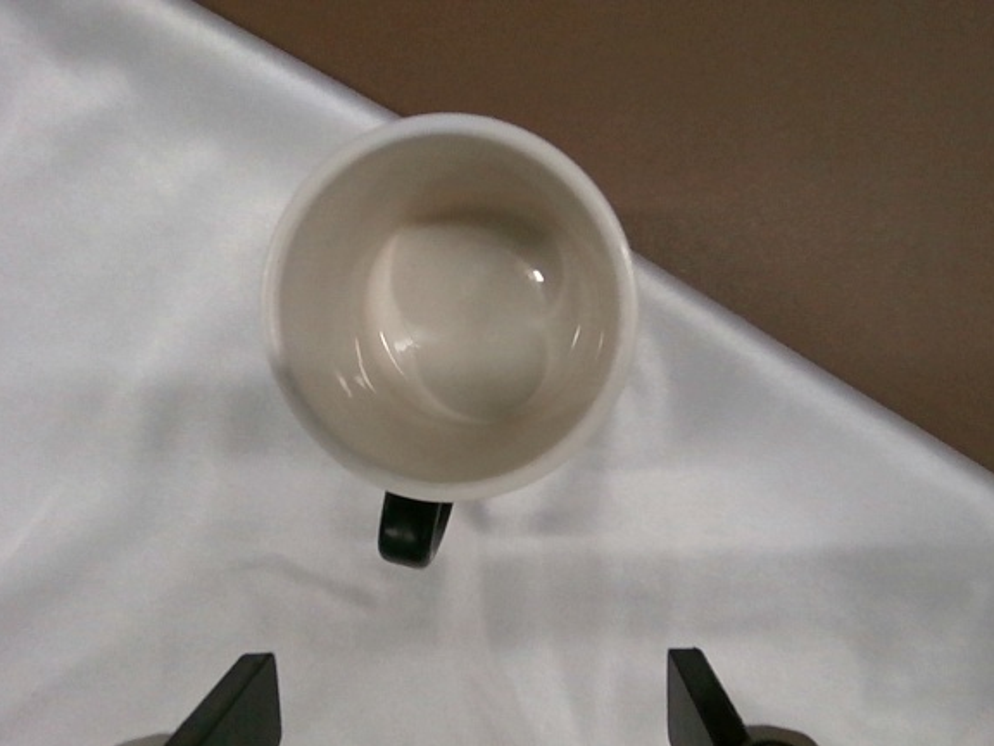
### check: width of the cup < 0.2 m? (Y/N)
Y.

